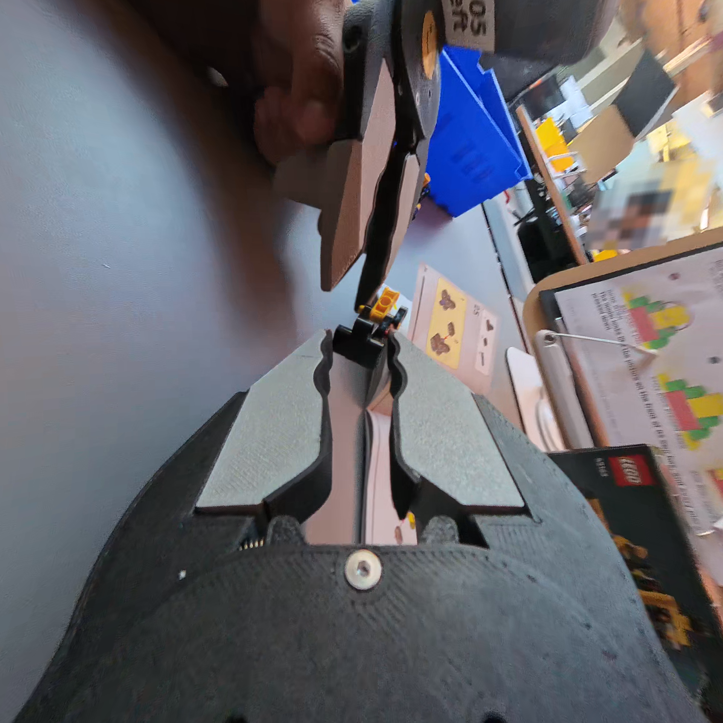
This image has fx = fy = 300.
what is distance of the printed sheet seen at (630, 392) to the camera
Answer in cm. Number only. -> 29
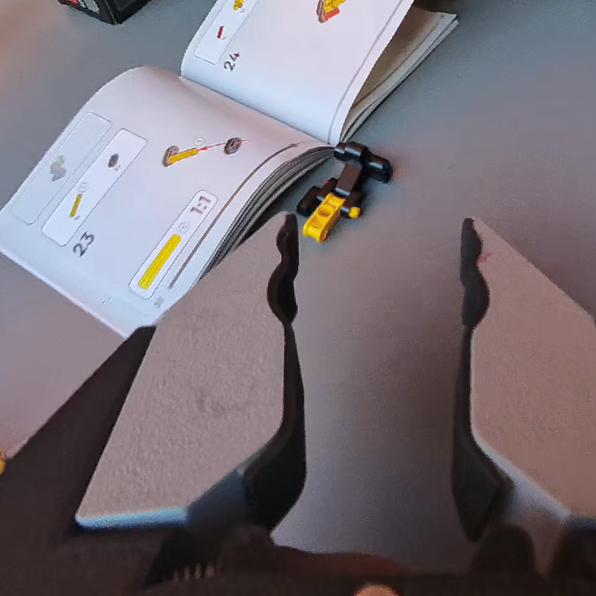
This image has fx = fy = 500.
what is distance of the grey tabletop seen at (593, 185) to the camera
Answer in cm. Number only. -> 20
